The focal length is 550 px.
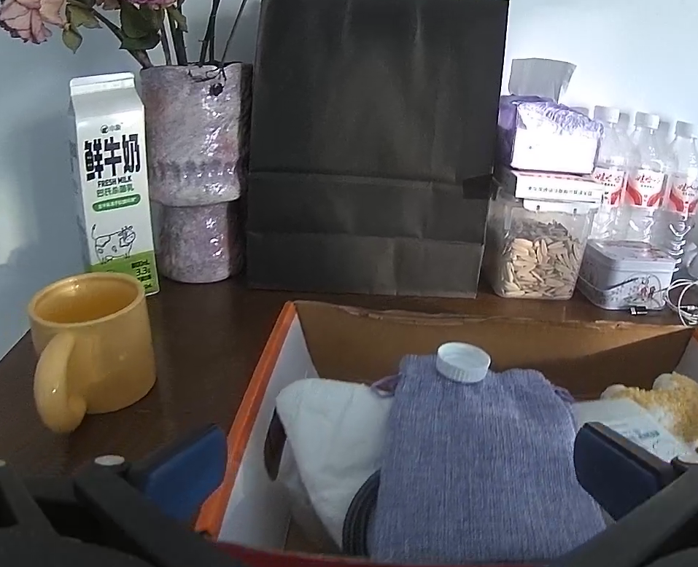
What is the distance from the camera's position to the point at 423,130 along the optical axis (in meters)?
0.539

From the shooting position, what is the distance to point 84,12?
447 millimetres

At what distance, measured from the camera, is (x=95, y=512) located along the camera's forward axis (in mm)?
79

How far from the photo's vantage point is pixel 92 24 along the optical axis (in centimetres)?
45.8

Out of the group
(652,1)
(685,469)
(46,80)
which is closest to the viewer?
(685,469)

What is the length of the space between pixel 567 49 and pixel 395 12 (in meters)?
0.244

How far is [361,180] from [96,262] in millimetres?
287

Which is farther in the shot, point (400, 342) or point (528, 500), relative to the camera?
point (400, 342)

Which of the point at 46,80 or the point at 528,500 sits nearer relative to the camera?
the point at 528,500

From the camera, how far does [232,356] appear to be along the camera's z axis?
18.14 inches

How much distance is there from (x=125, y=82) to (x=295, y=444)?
0.424 meters

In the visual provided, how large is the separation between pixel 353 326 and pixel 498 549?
229 mm

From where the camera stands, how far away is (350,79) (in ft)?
1.725

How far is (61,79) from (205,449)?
67.9cm

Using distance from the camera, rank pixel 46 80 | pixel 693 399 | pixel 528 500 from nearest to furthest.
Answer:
pixel 528 500 → pixel 693 399 → pixel 46 80

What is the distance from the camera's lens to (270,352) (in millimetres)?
328

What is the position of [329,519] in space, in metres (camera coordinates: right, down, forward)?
(-0.010, 0.106, 0.231)

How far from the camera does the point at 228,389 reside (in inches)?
16.32

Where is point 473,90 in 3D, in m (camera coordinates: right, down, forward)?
(0.123, -0.195, 0.515)

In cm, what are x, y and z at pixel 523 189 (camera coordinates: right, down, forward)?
(17.0, -9.3, 51.1)

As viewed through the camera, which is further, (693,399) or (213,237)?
(213,237)

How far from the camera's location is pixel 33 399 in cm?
38.0

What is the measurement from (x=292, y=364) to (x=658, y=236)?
54.4 cm
